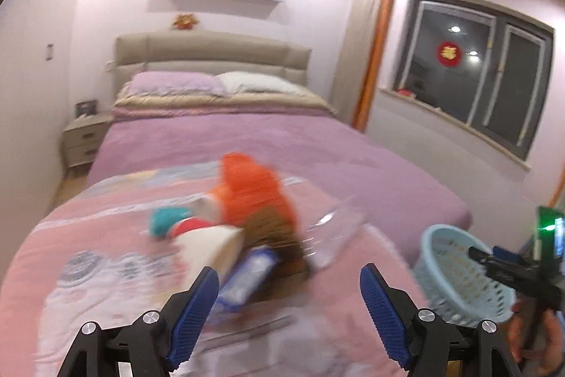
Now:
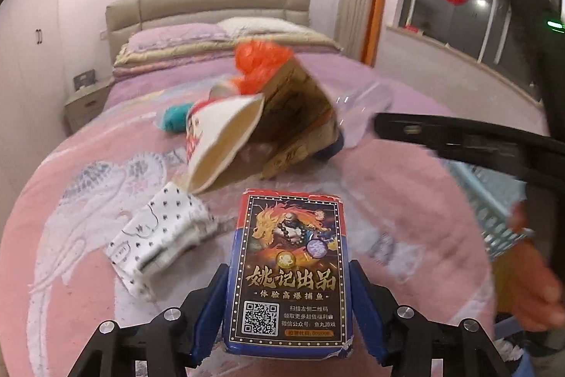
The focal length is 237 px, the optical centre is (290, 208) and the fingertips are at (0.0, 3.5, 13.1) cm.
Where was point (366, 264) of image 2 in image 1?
out of view
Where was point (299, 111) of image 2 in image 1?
[275, 250]
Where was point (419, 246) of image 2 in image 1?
[370, 365]
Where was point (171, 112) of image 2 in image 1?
[160, 216]
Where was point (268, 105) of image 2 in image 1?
[249, 238]
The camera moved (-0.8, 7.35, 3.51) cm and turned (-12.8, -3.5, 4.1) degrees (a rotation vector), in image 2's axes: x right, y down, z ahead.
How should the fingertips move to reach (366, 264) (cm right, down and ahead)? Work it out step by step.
Same point in image 1: out of view, so can't triangulate
Depth by eye ≈ 16.5 cm
Right of the camera ≈ 5.5 cm
Down from the camera ≈ 4.2 cm
From the fingertips = (right, down, depth) − fingertips = (5.5, 4.2, 16.5) − (0.0, 3.5, 13.1) = (5.5, 0.7, 3.4) cm
Between the fingers? no
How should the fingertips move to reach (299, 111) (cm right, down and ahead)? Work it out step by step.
Same point in image 1: (275, 250)
Lens distortion: too large to triangulate
Depth by eye ≈ 18.9 cm
Right of the camera ≈ 0.8 cm
Down from the camera ≈ -8.2 cm
From the fingertips = (right, down, depth) − fingertips = (0.8, -8.2, 18.9) − (0.0, 3.5, 13.1) = (0.8, -11.7, 5.8) cm
Between the fingers? no
